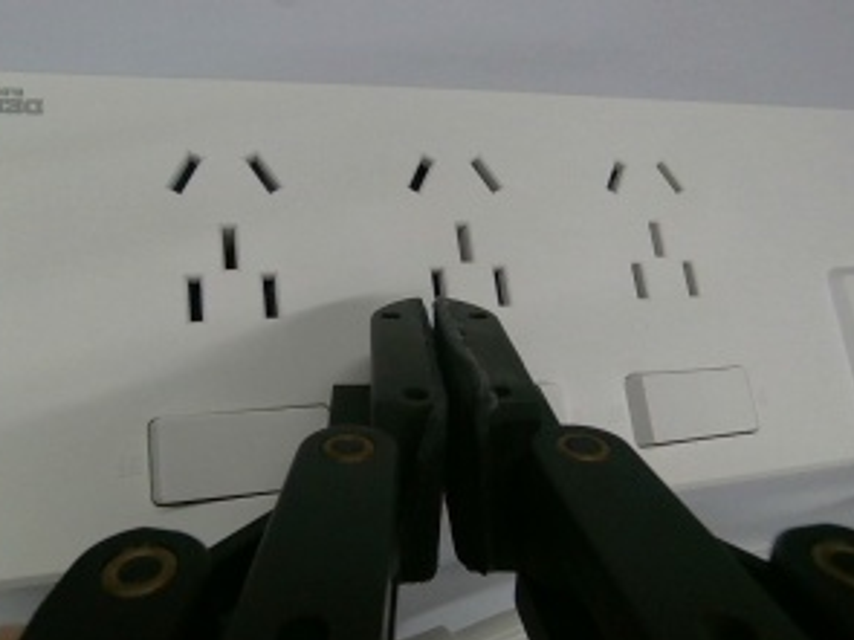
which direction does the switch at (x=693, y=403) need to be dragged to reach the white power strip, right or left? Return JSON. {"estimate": "left"}
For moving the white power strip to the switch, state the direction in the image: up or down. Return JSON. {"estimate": "down"}
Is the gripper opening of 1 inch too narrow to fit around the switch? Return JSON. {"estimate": false}
